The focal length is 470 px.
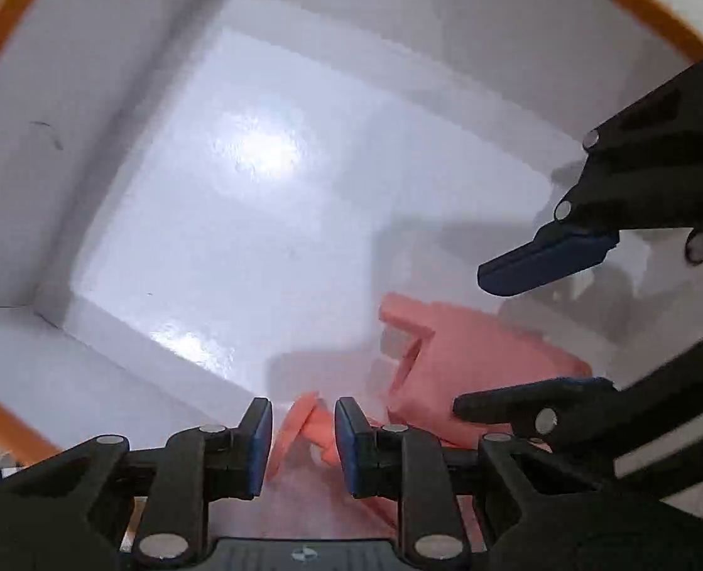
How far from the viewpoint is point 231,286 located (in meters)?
0.216

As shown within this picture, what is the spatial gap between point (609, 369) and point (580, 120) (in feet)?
0.420

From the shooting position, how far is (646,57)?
0.142 metres

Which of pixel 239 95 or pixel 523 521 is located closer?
pixel 523 521

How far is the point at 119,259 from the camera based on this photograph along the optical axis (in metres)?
0.215

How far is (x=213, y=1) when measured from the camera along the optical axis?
0.739ft

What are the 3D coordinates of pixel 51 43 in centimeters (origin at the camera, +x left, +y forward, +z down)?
(12.6, 15.2, -10.8)

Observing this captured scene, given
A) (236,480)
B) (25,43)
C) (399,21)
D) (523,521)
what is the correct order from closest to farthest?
(523,521) < (236,480) < (25,43) < (399,21)

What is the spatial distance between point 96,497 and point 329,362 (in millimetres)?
154

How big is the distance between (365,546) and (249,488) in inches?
1.60

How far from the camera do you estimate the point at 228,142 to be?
0.220 m

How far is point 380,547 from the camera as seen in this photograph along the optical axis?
6.0 centimetres

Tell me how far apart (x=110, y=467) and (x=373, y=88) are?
208 mm

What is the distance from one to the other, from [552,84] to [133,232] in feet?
0.718

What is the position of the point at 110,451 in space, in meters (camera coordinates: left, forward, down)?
(0.048, 0.081, 0.034)

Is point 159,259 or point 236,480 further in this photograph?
point 159,259

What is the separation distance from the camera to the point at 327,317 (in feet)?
0.708

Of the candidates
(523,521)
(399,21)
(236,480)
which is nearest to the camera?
(523,521)

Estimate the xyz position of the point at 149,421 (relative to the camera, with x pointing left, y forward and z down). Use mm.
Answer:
(85, 179, 58)

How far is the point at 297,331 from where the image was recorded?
215mm

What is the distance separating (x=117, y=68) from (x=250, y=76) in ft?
0.237

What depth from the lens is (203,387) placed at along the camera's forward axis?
0.697 ft

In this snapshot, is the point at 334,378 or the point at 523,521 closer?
the point at 523,521
